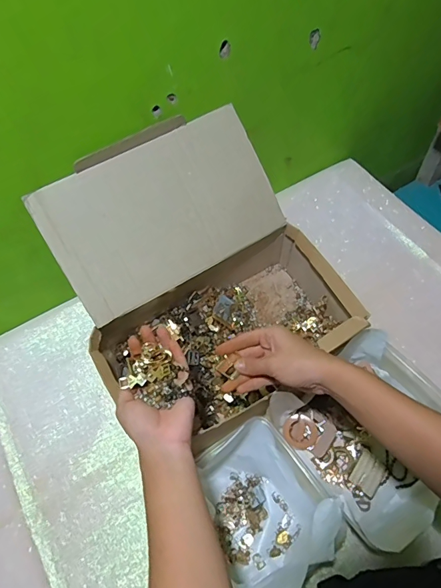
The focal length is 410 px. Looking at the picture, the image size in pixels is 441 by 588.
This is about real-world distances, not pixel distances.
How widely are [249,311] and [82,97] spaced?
1.242 feet

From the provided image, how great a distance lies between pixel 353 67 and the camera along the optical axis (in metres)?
0.672

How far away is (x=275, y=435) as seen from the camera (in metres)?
0.500

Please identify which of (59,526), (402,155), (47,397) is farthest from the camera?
(402,155)

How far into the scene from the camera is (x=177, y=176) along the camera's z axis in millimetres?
570

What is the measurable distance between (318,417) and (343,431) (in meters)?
0.041

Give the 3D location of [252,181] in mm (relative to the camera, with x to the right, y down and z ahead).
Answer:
(46, -164, 594)

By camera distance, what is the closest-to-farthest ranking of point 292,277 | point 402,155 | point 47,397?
point 47,397
point 292,277
point 402,155

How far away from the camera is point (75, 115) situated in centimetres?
48.7

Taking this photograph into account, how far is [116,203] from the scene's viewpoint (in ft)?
1.813

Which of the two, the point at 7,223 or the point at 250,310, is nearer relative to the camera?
the point at 7,223

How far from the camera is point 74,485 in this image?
544 millimetres

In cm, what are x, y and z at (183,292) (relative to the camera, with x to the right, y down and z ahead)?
(-5.5, -0.2, 60.1)

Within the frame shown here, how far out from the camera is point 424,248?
0.698m

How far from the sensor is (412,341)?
24.73 inches

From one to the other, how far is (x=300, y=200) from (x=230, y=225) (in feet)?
0.845

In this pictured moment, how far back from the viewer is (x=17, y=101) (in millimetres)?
452

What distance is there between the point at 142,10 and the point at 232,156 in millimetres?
206

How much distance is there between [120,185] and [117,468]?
382 mm

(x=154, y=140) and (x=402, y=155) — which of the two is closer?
(x=154, y=140)

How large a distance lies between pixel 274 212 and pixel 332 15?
11.19 inches

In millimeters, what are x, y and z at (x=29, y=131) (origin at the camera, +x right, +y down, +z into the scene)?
(-222, -190, 475)
